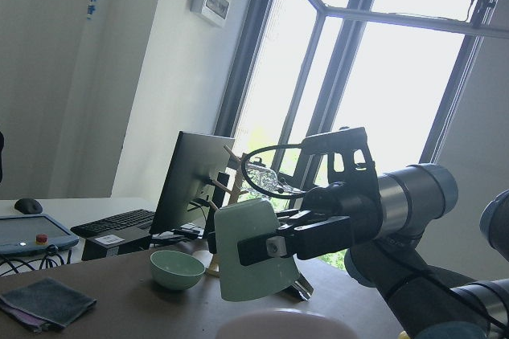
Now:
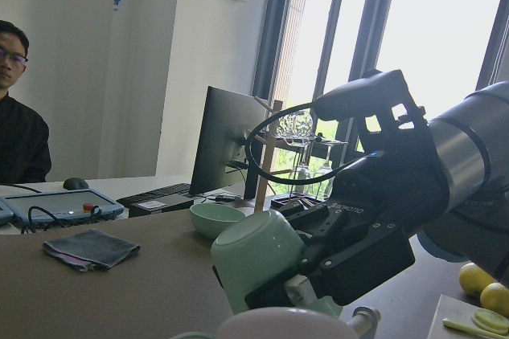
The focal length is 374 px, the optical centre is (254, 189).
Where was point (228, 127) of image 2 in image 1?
[195, 167]
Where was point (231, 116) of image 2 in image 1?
[199, 157]
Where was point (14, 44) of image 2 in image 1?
out of view
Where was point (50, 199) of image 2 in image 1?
[0, 226]
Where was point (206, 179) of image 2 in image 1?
[168, 217]
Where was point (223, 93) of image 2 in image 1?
[193, 136]
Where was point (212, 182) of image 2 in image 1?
[173, 220]
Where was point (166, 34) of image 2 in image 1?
[138, 51]
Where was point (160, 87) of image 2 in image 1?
[126, 103]
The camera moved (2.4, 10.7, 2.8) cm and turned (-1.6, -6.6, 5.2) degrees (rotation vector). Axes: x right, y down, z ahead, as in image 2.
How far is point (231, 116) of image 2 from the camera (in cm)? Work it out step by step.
Same point in image 1: (199, 157)
Lens distortion: small
Corrected for the turn = (199, 157) rotated by (1.6, 6.6, -5.2) degrees = (239, 150)
Parallax in y = 150 - 116 = 34 px
Pixels from centre = 150 - 189 = -39 px
Depth = (focal length * move down - pixels from centre * move ahead) / parallax = (374 * 10.7 - (-39) * 2.8) / 34 = (4001.8 - (-109.2)) / 34 = 4111 / 34 = 120.9 cm
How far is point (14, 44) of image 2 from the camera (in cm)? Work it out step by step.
Same point in image 1: out of view, so can't triangulate
Depth ≈ 147.2 cm
